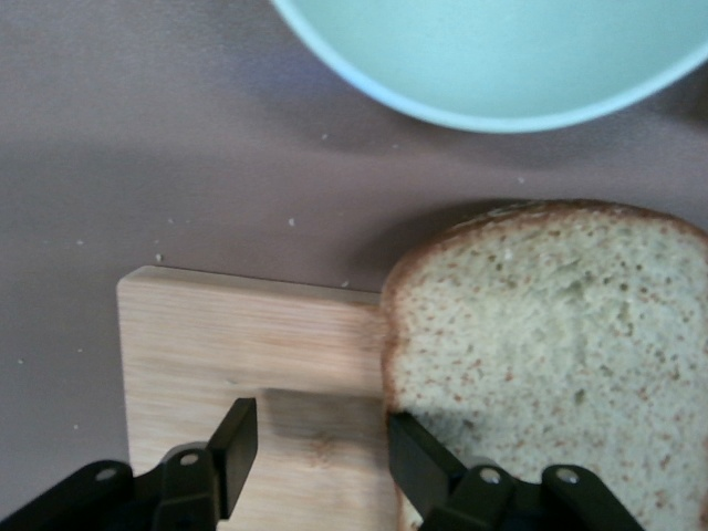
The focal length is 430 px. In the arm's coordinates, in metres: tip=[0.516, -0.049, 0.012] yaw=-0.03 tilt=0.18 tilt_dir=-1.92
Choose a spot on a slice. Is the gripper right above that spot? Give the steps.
Slice: at (547, 343)
Going straight down, the gripper lands at: (328, 423)
Error right in the image ≈ 0.069 m
Error up in the image ≈ 0.045 m
Image right, in the arm's axes = (cos(yaw), sin(yaw)) = (cos(-0.03), sin(-0.03)) = (1.000, -0.030)
Image up, in the arm's axes = (-sin(yaw), cos(yaw)) = (0.030, 1.000)
Move = error right × image right + error up × image up = 0.069 × (1.000, -0.030) + 0.045 × (0.030, 1.000) = (0.070, 0.043) m
New position = tip + move = (0.516, -0.049) + (0.070, 0.043) = (0.586, -0.006) m
Length of the move = √(0.070² + 0.043²) = 0.082 m
Lined up (within 0.02 m)? 0.082 ≥ 0.02, so no
